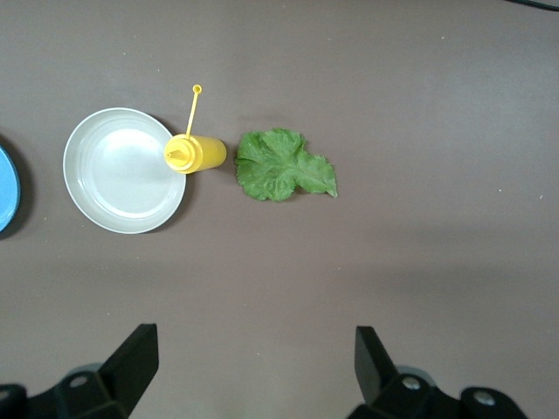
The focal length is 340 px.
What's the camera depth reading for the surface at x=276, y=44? The camera is 19.8in from the surface at x=276, y=44.
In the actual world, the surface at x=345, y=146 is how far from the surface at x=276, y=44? Around 7.3in.
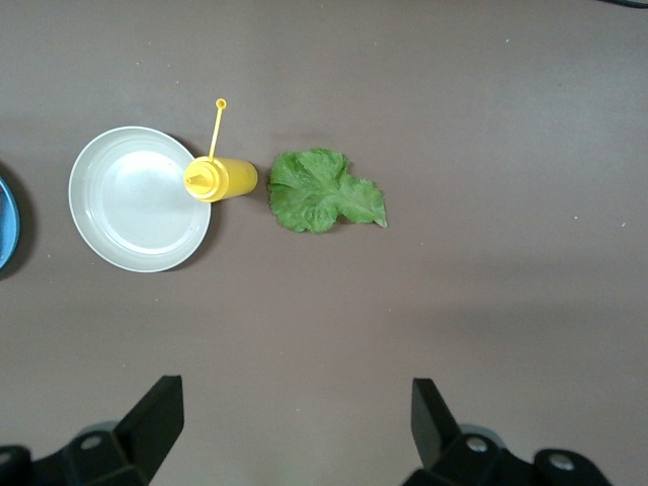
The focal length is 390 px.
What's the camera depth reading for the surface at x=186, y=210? The camera is 21.3in from the surface at x=186, y=210.
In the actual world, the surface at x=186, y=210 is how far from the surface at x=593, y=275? Around 22.3in.
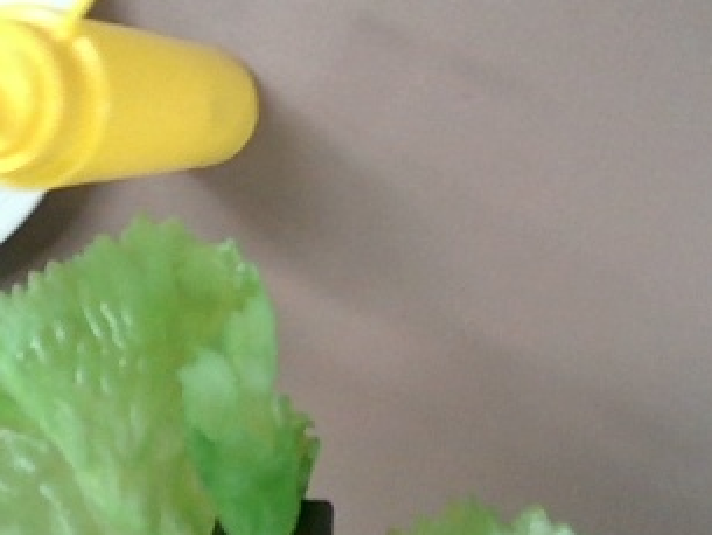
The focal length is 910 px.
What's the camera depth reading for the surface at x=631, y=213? The camera is 13.0in from the surface at x=631, y=213.
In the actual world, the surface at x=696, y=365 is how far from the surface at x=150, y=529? Around 9.2in.
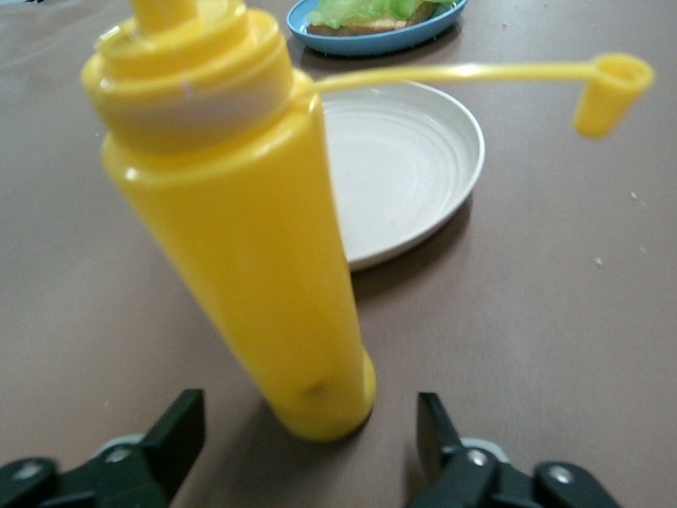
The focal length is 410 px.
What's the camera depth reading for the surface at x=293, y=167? The camera is 3.2in from the surface at x=293, y=167.
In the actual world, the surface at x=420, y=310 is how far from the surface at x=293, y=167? Around 5.2in.
